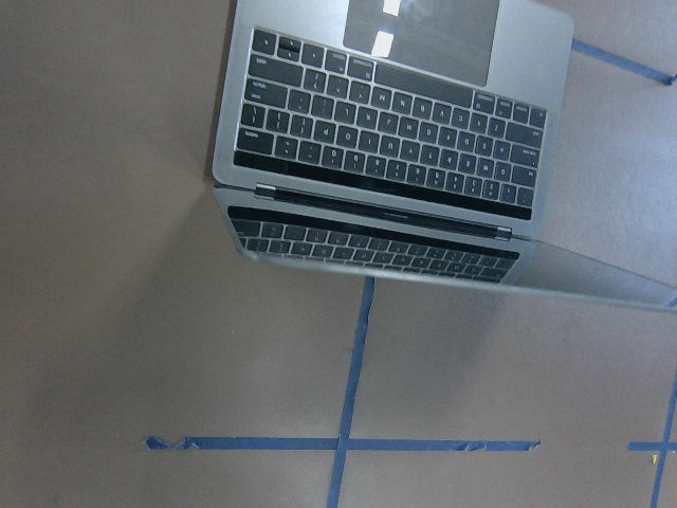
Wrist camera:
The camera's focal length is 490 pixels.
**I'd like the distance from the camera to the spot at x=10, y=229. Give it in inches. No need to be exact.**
13 inches

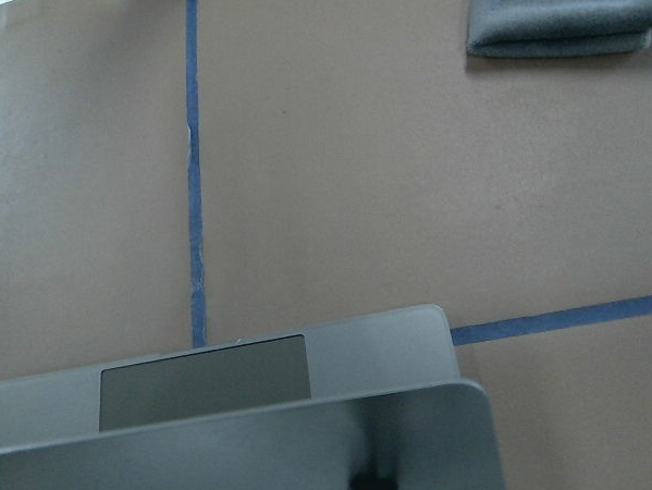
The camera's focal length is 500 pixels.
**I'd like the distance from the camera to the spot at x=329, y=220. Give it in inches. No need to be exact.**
13 inches

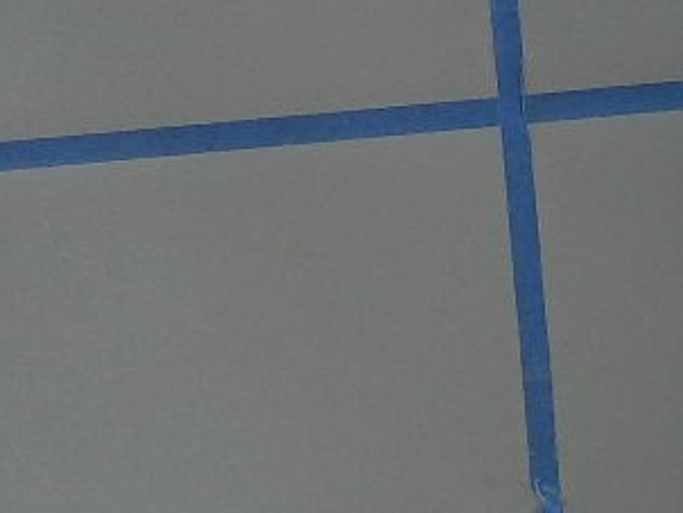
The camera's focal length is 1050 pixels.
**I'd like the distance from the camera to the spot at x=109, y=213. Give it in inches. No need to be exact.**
15 inches

